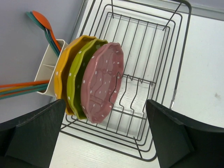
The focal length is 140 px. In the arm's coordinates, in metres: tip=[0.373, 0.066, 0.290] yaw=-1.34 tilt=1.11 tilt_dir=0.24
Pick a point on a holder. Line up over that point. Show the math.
Holder: at (47, 75)
Going straight down, the gripper lands at: (110, 112)
Gap right in the image: about -0.146 m
Gap up in the image: about 0.077 m
Image right, in the arm's axes = (cos(yaw), sin(yaw)) = (cos(-1.34), sin(-1.34)) = (0.229, -0.973)
Image up, in the arm's axes = (-sin(yaw), cos(yaw)) = (0.973, 0.229)
Move = gap right * image right + gap up * image up = -0.146 * (0.229, -0.973) + 0.077 * (0.973, 0.229) = (0.041, 0.160) m
New position = tip + move = (0.373, 0.066) + (0.041, 0.160) = (0.414, 0.226) m
Length of the move = sqrt(0.041^2 + 0.160^2) = 0.165 m
Lined up before the move (within 0.02 m)? 0.165 >= 0.02, so no
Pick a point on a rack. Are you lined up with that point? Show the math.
Rack: at (154, 45)
Going straight down, the gripper lands at: (110, 112)
Gap right in the image: about 0.143 m
Gap up in the image: about 0.213 m
Image right, in the arm's axes = (cos(yaw), sin(yaw)) = (cos(-1.34), sin(-1.34)) = (0.229, -0.973)
Image up, in the arm's axes = (-sin(yaw), cos(yaw)) = (0.973, 0.229)
Move = gap right * image right + gap up * image up = 0.143 * (0.229, -0.973) + 0.213 * (0.973, 0.229) = (0.240, -0.090) m
New position = tip + move = (0.373, 0.066) + (0.240, -0.090) = (0.613, -0.024) m
Length of the move = sqrt(0.240^2 + (-0.090)^2) = 0.256 m
Lined up (within 0.02 m)? 0.256 >= 0.02, so no
